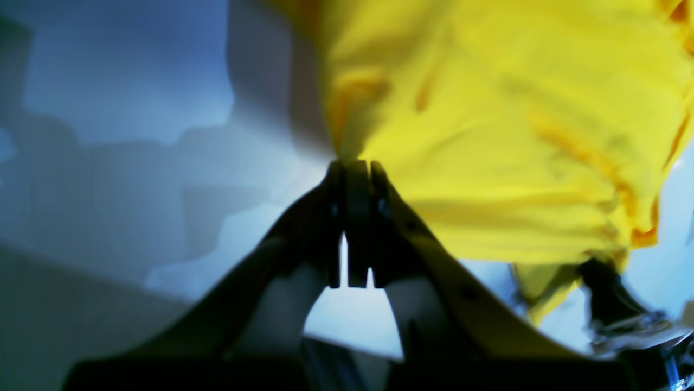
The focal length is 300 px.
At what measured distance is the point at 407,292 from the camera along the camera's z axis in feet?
0.263

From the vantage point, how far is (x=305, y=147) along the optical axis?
0.188 metres

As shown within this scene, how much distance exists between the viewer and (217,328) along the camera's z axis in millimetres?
54

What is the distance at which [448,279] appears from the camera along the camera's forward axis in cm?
6.6

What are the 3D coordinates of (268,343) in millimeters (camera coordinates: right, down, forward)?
(-19, 32, 65)

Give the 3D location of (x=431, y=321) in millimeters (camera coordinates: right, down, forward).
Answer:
(18, 28, 66)

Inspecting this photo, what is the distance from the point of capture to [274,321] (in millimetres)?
68

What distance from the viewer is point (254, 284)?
0.064m

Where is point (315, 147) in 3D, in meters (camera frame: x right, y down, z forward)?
(-0.024, -0.032, 0.189)

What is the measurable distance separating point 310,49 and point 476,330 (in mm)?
162

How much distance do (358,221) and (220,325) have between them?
5.1cm

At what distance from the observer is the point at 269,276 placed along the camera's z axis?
0.067 meters

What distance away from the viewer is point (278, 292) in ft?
0.225

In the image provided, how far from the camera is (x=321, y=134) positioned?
0.187 meters

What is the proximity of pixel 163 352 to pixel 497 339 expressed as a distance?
0.189 ft
